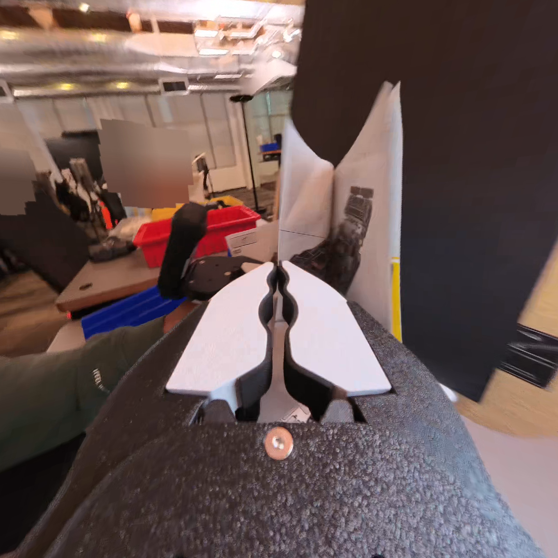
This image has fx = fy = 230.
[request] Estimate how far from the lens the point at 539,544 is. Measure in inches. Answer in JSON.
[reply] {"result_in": 8.9}
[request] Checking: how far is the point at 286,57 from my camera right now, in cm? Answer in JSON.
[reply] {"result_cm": 428.9}
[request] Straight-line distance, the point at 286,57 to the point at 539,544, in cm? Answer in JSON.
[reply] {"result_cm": 592.5}
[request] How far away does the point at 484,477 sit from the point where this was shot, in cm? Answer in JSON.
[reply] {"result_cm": 4.8}
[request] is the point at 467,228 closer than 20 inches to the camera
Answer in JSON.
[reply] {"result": true}
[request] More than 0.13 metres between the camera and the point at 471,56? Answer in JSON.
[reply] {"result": true}
